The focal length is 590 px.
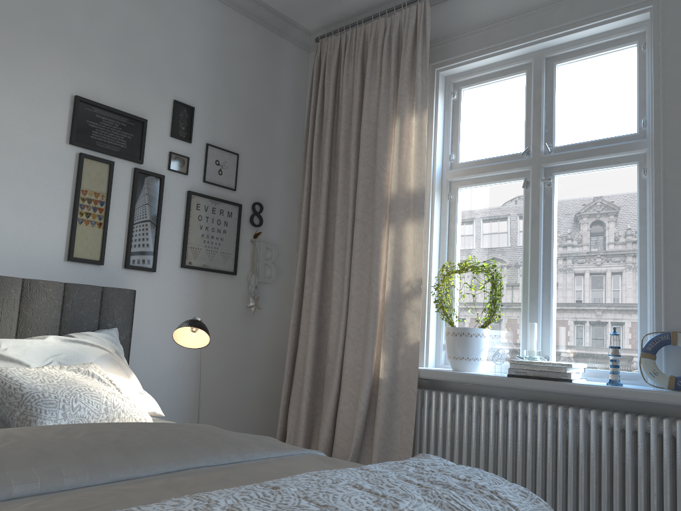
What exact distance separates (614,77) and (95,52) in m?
2.44

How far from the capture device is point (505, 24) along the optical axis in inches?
117

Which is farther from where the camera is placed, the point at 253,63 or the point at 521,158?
the point at 253,63

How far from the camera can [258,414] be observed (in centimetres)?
349

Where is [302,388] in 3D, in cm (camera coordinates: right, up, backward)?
(-20, -65, -312)

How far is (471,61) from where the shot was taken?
3.10 metres

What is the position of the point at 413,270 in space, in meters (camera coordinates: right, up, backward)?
(0.36, -0.02, -2.90)

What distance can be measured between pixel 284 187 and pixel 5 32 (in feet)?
5.54

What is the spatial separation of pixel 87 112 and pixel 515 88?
83.3 inches

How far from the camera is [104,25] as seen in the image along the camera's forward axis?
2842 mm

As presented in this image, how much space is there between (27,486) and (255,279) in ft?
7.65

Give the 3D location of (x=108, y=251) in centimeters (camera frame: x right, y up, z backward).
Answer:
(-111, 7, -282)

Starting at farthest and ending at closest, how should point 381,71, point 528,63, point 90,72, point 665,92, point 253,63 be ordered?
point 253,63, point 381,71, point 528,63, point 90,72, point 665,92

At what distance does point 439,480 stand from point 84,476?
75 centimetres

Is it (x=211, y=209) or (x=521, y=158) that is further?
(x=211, y=209)

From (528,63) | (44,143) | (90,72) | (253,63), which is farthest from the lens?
(253,63)

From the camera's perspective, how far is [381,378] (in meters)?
2.88

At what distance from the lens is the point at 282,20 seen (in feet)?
11.9

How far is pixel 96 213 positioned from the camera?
277 cm

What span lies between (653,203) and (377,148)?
4.34 ft

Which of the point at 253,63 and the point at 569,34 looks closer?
the point at 569,34

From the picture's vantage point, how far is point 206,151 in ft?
10.7

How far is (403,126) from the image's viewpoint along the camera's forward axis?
302 centimetres
